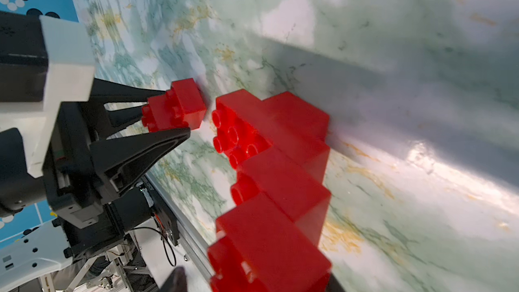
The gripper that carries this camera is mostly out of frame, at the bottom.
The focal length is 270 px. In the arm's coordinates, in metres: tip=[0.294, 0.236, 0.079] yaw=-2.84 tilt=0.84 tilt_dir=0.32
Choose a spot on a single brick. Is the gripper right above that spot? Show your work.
Single brick: pixel (176, 104)
Where the gripper would land: (352, 187)
Offset right in the image ≈ -0.147 m
Offset up in the image ≈ 0.002 m
Image right, in the arm's axes = (cos(yaw), sin(yaw)) = (cos(-2.84), sin(-2.84)) = (-0.955, -0.297)
Image up, in the arm's axes = (-sin(yaw), cos(yaw)) = (0.297, -0.955)
Move = offset right · image right + offset up · image up = -0.147 · (-0.955, -0.297) + 0.002 · (0.297, -0.955) = (0.141, 0.042) m
Goal = tip + move = (0.294, 0.236) + (0.141, 0.042) = (0.435, 0.278) m
Length of the move = √(0.141² + 0.042²) = 0.147 m
Lined up (within 0.02 m)? 0.147 ≥ 0.02, so no
